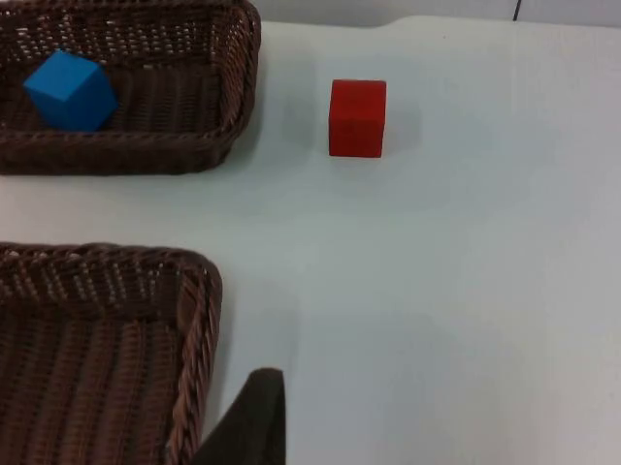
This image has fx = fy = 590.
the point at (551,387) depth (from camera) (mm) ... 421
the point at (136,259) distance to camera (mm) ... 420
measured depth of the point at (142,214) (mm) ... 524
